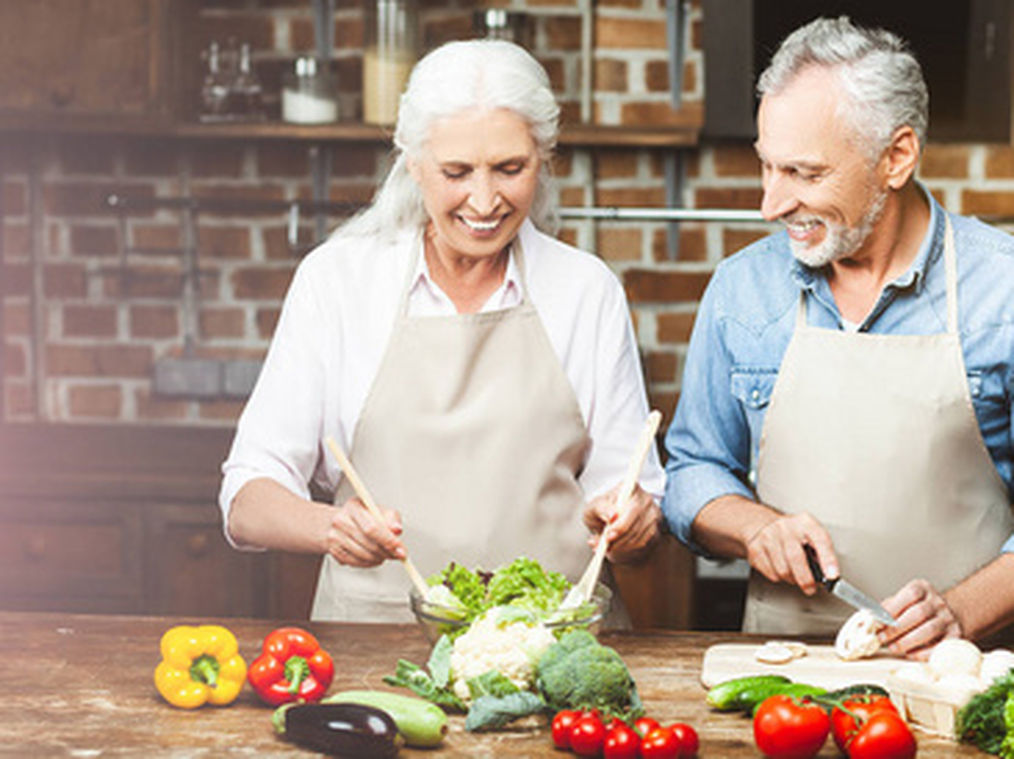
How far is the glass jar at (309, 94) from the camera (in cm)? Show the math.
Edges: (309, 55), (309, 124)
Real span ≈ 16.5 cm
Apparent span = 124 − 55 = 69 px
Focal length ≈ 1600 px
Distance from the camera = focal length × real span ÷ apparent span = 1600 × 16.5 ÷ 69 = 382.6 cm
